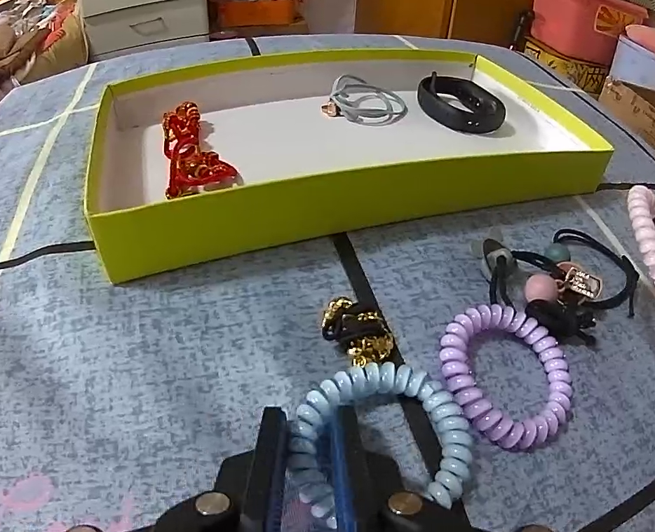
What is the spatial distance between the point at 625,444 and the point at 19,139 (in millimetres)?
390

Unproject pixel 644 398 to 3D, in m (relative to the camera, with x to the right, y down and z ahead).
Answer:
(0.129, 0.049, 0.133)

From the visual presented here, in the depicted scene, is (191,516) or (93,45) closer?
(191,516)

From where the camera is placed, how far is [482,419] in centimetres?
12.1

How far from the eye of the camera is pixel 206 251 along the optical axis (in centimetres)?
16.1

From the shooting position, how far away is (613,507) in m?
0.102

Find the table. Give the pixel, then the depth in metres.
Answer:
(117, 359), 0.133 metres

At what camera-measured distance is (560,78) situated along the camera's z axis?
40.2 cm

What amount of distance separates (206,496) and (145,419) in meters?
0.056

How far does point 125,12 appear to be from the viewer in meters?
1.030

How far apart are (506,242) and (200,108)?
0.662 feet

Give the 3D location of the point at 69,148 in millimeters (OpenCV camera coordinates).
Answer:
(-162, -79, 232)

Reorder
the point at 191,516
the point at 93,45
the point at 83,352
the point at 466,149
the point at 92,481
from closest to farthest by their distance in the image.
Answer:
the point at 191,516 < the point at 92,481 < the point at 83,352 < the point at 466,149 < the point at 93,45

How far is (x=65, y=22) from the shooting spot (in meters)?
0.989

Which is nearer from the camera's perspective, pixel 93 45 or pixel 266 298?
pixel 266 298

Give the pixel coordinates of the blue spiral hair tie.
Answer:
(387, 433)

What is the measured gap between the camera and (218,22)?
1.349 m

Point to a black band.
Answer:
(461, 104)

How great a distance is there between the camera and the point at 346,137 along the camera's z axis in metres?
0.243

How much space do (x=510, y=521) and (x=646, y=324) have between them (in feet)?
0.410
